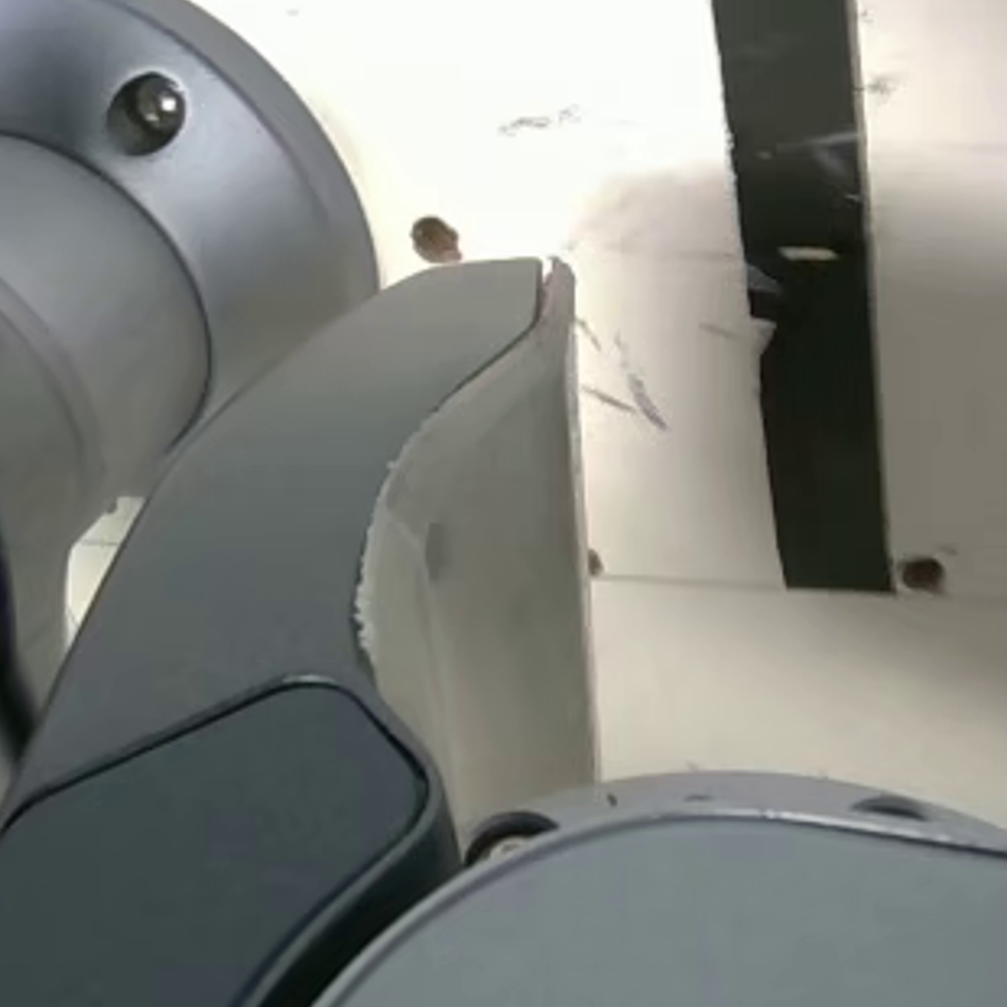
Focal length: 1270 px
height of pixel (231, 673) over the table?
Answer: approximately 13.8 cm
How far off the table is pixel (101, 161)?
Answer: approximately 2.2 cm
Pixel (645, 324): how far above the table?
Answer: approximately 0.0 cm
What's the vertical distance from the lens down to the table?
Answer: approximately 18.3 cm
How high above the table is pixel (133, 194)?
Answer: approximately 2.2 cm
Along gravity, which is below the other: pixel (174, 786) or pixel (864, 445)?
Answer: pixel (864, 445)
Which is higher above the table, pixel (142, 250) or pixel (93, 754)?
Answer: pixel (93, 754)
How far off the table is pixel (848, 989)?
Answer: approximately 15.1 cm
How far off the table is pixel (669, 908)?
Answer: approximately 14.9 cm
